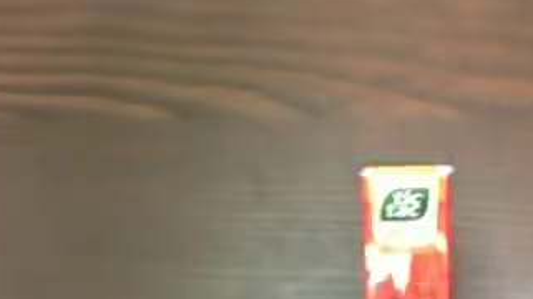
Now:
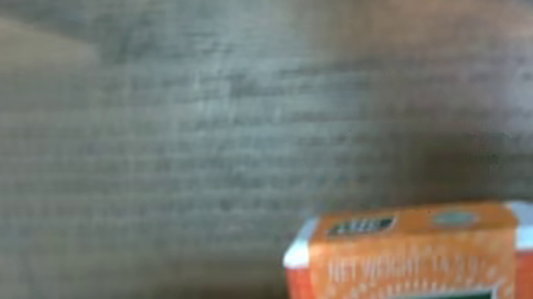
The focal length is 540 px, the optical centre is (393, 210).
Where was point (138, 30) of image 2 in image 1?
[314, 110]
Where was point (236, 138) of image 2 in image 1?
[343, 147]
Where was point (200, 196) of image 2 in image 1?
[326, 168]
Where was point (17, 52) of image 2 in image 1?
[272, 115]
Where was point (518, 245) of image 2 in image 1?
[439, 172]
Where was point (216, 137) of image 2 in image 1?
[336, 146]
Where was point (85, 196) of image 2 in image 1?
[284, 166]
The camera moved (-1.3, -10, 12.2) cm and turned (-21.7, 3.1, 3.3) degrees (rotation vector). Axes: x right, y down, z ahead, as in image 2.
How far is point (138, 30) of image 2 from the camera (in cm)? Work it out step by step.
Match in image 1: (314, 110)
Lens distortion: small
Without the rotation = (314, 110) rotated by (21.7, -3.1, -3.3) degrees = (255, -125)
Shift in y = -125 - 30 = -155 px
Pixels from centre = -125 - 210 = -335 px
Depth = (focal length * move down - pixels from centre * move ahead) / shift = (540 * (-10) - (-335) * 12.2) / (-155) = (-5400 - (-4087)) / (-155) = -1313 / (-155) = 8.5 cm
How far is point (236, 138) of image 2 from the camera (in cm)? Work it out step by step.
Match in image 1: (343, 147)
Lens distortion: small
Without the rotation = (343, 147) rotated by (21.7, -3.1, -3.3) degrees = (294, -78)
Shift in y = -78 - 138 = -216 px
Pixels from centre = -78 - 210 = -288 px
Depth = (focal length * move down - pixels from centre * move ahead) / shift = (540 * (-10) - (-288) * 12.2) / (-216) = (-5400 - (-3513.6)) / (-216) = -1886.4 / (-216) = 8.7 cm
